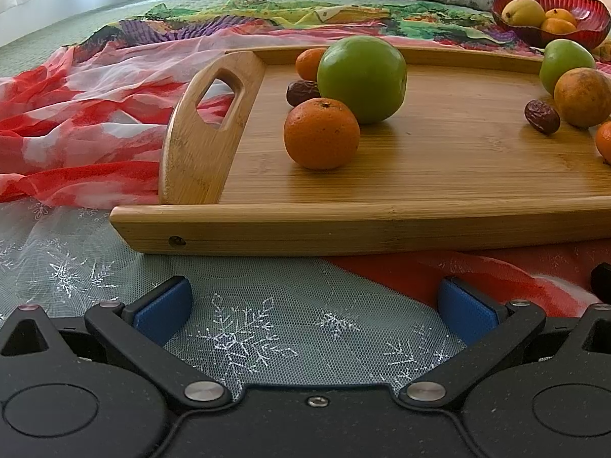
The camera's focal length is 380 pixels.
Any idea how wide the small orange at (320, 132) is (centimeters)? ~3.9 centimetres
need distance the wooden tray at (455, 171) to the small orange at (320, 132)
(in centimeters) ~8.0 centimetres
